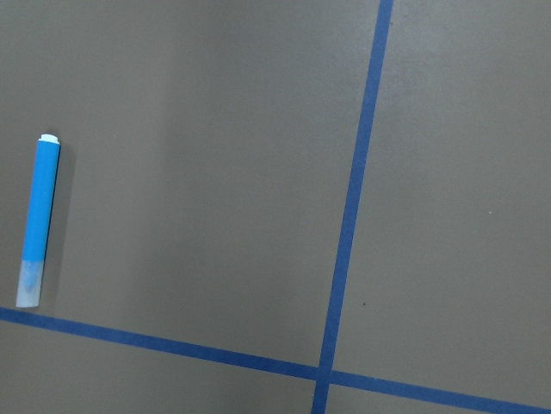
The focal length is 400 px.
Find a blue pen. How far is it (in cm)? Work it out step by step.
Location: (33, 256)
Edges: (26, 307), (50, 134)
Size in the image = √((50 - 26)² + (307 - 134)²) = 175 px
True size ≈ 13.4 cm
Distance from the camera = focal length · true size / size in the image = 400 · 13.4 / 175 = 30.6 cm
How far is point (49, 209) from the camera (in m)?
0.309
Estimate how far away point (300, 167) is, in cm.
30.4
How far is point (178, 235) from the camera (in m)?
0.308
